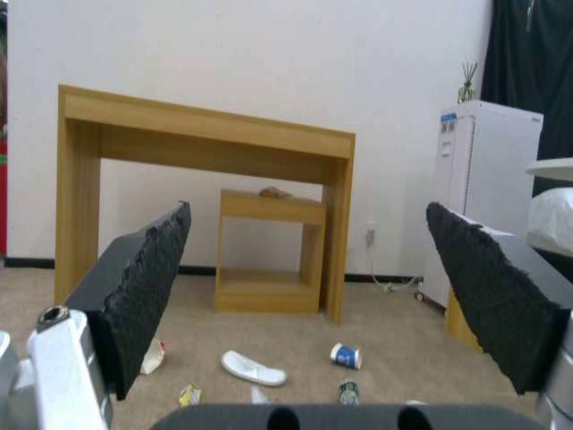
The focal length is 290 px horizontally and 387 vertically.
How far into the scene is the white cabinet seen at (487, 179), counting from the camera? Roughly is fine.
1.70 metres.
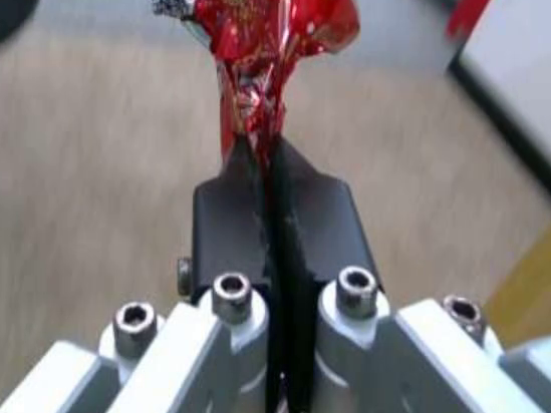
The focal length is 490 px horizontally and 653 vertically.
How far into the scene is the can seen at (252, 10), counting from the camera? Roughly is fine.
0.12 metres.
